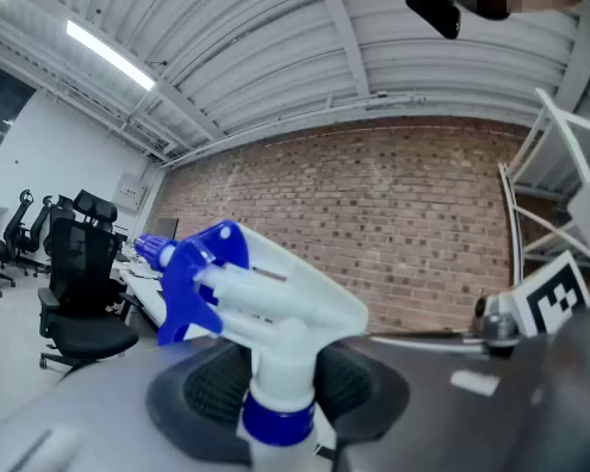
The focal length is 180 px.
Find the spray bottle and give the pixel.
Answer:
(285, 328)

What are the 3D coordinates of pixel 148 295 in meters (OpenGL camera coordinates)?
(-0.840, -0.348, -0.809)

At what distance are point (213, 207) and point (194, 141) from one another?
1.617 meters

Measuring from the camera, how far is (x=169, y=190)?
2.530 metres

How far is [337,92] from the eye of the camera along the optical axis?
60.15 inches

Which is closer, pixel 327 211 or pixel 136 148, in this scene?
pixel 327 211

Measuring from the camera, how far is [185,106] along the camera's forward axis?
169.7cm

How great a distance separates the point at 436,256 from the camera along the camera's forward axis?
0.921 meters

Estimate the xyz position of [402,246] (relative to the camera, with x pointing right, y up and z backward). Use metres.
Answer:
(0.643, -0.058, -1.019)

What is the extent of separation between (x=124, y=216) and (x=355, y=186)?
3.488 m

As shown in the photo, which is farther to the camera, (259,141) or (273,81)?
(259,141)

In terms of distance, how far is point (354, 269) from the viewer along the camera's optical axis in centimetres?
108.2

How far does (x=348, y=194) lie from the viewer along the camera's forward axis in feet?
4.126

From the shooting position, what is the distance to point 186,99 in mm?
1675

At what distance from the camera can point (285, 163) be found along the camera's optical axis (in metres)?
1.599

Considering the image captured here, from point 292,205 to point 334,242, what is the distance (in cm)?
45.8

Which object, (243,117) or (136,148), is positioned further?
(136,148)

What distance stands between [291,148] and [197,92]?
141.9 centimetres
